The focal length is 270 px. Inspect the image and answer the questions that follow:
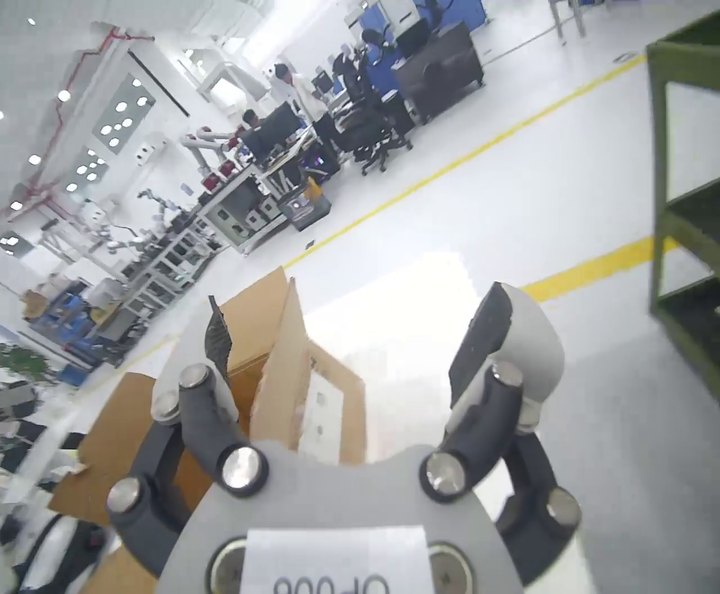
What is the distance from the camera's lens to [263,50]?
11.462 ft

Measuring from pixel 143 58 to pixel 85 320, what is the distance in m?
4.061

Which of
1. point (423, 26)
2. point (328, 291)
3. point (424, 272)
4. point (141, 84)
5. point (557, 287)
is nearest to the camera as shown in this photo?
point (424, 272)

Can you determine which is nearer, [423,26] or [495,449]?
[495,449]

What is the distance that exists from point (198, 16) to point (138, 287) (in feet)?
13.962

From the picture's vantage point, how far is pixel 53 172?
4295 millimetres

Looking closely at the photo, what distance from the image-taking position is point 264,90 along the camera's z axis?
9.955 feet

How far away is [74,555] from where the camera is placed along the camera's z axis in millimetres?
931

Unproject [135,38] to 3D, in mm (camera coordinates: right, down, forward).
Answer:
(-3163, -3776, 3631)

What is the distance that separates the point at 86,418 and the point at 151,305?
5.060 ft

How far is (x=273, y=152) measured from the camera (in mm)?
2912

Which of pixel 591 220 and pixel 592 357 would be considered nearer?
pixel 592 357

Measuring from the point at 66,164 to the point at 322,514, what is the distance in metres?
6.821

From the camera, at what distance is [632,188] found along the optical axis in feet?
2.840

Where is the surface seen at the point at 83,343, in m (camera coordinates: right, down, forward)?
(-3.961, 0.797, 3.885)

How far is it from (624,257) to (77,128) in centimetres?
679.8

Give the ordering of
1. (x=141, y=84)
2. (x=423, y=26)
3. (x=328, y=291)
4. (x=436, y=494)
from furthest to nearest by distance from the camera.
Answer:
(x=141, y=84) → (x=423, y=26) → (x=328, y=291) → (x=436, y=494)

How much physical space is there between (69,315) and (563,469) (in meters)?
5.518

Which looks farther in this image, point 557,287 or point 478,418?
point 557,287

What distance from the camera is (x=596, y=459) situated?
1.844 feet

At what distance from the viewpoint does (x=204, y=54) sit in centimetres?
384.6

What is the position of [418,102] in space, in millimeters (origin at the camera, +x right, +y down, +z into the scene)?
(720, -1934, 2679)

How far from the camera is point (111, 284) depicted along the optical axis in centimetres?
380.2
